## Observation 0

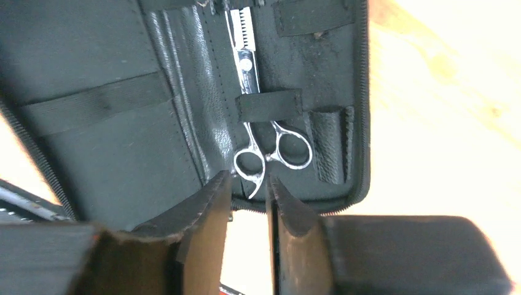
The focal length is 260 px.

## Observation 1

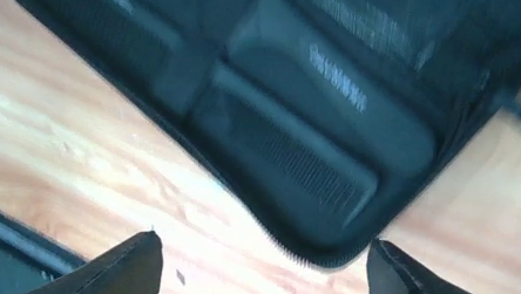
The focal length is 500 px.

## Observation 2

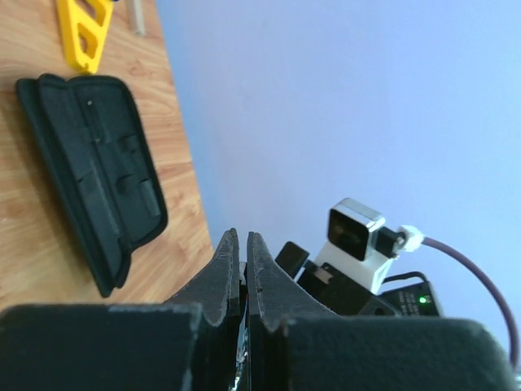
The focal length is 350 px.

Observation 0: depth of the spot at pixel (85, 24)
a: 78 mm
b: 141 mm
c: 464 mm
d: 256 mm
b
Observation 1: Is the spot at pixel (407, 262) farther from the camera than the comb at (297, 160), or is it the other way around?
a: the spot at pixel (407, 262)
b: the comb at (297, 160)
b
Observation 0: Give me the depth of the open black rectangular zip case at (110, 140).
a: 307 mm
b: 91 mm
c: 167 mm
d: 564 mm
c
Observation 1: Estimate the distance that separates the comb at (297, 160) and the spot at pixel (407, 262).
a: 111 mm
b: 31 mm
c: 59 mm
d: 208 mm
a
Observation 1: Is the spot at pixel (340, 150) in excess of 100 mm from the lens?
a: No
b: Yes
b
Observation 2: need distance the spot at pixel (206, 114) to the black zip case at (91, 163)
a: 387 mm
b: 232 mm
a
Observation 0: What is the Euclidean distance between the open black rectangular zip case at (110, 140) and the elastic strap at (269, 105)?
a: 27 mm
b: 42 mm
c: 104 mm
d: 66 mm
c
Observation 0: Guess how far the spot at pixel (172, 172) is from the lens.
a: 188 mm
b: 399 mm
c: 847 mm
a
